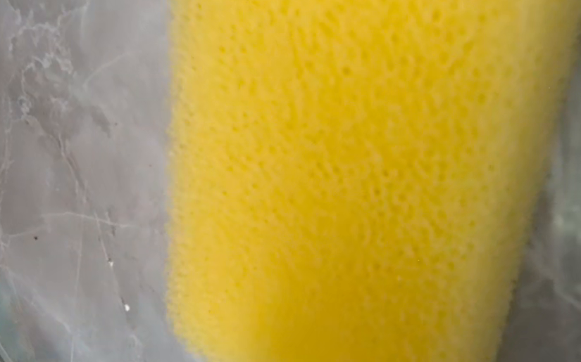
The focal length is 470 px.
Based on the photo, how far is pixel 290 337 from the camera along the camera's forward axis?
88 mm

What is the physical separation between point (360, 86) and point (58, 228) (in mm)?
179

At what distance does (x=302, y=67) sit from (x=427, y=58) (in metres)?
0.02

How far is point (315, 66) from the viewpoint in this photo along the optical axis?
0.07 m

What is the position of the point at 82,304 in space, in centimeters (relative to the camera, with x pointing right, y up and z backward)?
(-8.4, -4.9, -21.0)

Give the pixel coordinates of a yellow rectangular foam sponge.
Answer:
(365, 138)

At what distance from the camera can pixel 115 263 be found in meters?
0.18

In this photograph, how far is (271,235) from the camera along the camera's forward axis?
8.8 centimetres

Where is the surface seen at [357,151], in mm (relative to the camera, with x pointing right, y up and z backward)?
(11, 4, -72)

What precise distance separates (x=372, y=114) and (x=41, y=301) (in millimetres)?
219

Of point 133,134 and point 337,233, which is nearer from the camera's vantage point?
point 337,233

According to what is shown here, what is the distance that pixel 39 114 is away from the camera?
0.670 feet

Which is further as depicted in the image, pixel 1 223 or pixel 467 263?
pixel 1 223

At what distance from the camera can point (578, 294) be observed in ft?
0.25

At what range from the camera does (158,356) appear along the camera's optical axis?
0.578ft

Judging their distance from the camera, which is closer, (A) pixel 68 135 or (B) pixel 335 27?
(B) pixel 335 27

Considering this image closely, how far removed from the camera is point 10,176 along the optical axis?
235 millimetres
